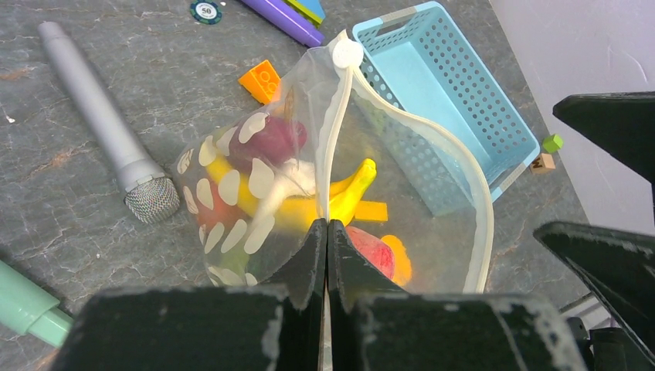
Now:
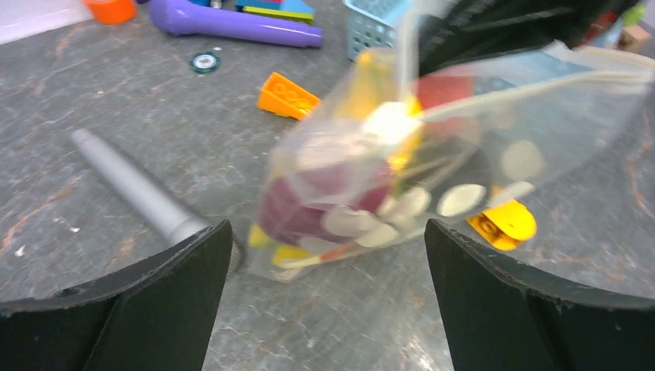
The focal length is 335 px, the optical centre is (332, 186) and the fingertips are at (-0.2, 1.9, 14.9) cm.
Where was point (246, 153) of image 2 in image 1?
[210, 119]
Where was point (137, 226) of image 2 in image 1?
[79, 143]
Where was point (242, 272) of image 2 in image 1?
[166, 225]
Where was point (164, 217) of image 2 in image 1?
[120, 148]
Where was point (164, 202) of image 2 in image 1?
[124, 134]
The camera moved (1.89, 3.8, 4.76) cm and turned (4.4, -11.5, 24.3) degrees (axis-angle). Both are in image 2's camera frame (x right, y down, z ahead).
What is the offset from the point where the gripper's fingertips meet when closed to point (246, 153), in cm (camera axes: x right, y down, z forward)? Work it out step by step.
Match in image 1: (210, 119)
Lens distortion: small
With the camera's turn undone = (210, 119) rotated by (-4.4, 11.5, -24.3) degrees = (270, 187)
Disparity in y = 187 − 153 = 34 px
Pixels from centre = 187 − 186 = 1 px
Depth = (focal length × move down − pixels from centre × move ahead) ÷ disparity = (335 × 3.8 − 1 × 4.76) ÷ 34 = (1273 − 4.76) ÷ 34 = 1268.24 ÷ 34 = 37.3 cm
Right of the camera = (x − centre x) × depth ÷ focal length = (246 − 332) × 37.3 ÷ 335 = -9.6 cm
Down from the camera = (y − centre y) × depth ÷ focal length = (153 − 186) × 37.3 ÷ 335 = -3.7 cm
Offset = (right, down, depth) − fingertips = (-9.6, -3.7, 37.3) − (-0.2, 1.9, 14.9) = (-9.4, -5.6, 22.4) cm
Would the fingertips close on that exact spot? no
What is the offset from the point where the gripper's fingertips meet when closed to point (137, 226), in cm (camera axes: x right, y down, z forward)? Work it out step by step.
Match in image 1: (79, 143)
Lens distortion: small
With the camera's turn undone = (79, 143) rotated by (-4.4, 11.5, -24.3) degrees = (179, 254)
Disparity in x = 179 − 137 = 42 px
Pixels from centre = 179 − 332 = -153 px
Depth = (focal length × move right − pixels from centre × move ahead) ÷ disparity = (335 × 1.89 − (-153) × 4.76) ÷ 42 = (633.15 − (-728.28)) ÷ 42 = 1361.43 ÷ 42 = 32.4 cm
Right of the camera ≈ -19.1 cm
Down from the camera ≈ 3.9 cm
Offset = (right, down, depth) − fingertips = (-19.1, 3.9, 32.4) − (-0.2, 1.9, 14.9) = (-18.9, 2.0, 17.5) cm
Would the fingertips close on that exact spot? no
